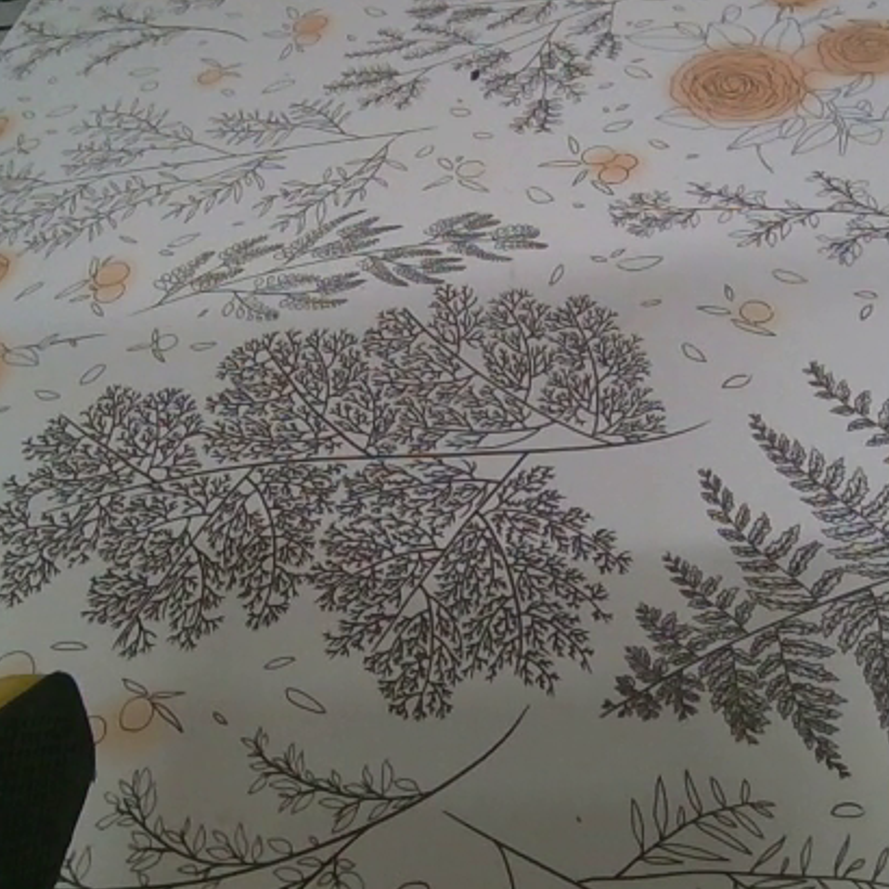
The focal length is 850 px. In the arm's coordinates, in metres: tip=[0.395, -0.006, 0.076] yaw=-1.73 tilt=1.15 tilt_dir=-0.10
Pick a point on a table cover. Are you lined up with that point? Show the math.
Table cover: pixel (486, 354)
Spot straight below the gripper: (539, 836)
Offset right in the image ≈ -0.008 m
Offset up in the image ≈ 0.105 m
Image right, in the arm's axes = (cos(yaw), sin(yaw)) = (cos(-1.73), sin(-1.73)) = (-0.159, -0.987)
Image up, in the arm's axes = (-sin(yaw), cos(yaw)) = (0.987, -0.159)
Move = offset right × image right + offset up × image up = -0.008 × (-0.159, -0.987) + 0.105 × (0.987, -0.159) = (0.105, -0.009) m
New position = tip + move = (0.395, -0.006) + (0.105, -0.009) = (0.500, -0.015) m
Length of the move = √(0.105² + (-0.009)²) = 0.105 m
Lined up (within 0.02 m)? 0.105 ≥ 0.02, so no
